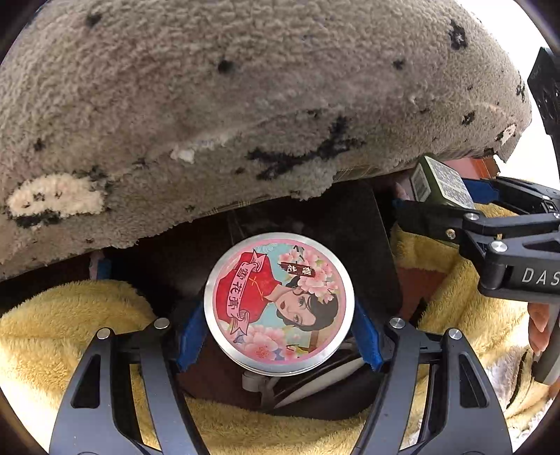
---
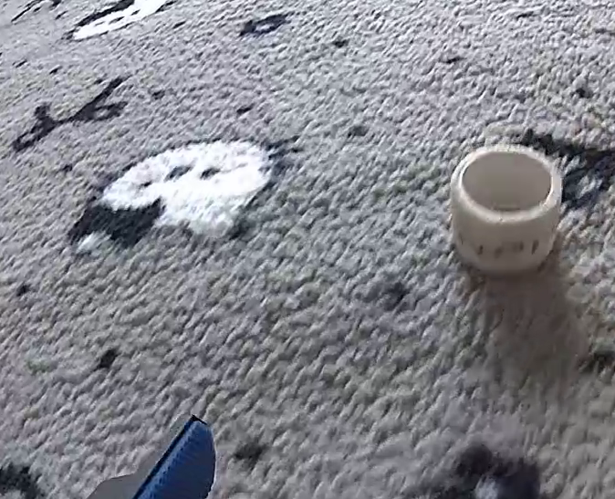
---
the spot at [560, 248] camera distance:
16 centimeters
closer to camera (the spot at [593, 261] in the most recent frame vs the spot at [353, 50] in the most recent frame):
The spot at [593, 261] in the most recent frame
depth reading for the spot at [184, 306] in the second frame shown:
19 centimeters
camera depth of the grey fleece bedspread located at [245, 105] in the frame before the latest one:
9 centimeters
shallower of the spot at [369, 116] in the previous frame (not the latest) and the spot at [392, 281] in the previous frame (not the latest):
The spot at [369, 116] in the previous frame (not the latest)
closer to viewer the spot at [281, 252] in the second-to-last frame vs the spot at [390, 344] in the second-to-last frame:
The spot at [390, 344] in the second-to-last frame
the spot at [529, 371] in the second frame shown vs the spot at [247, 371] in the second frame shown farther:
The spot at [247, 371] in the second frame shown
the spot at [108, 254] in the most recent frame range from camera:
22 centimeters
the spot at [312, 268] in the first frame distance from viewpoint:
9 centimeters
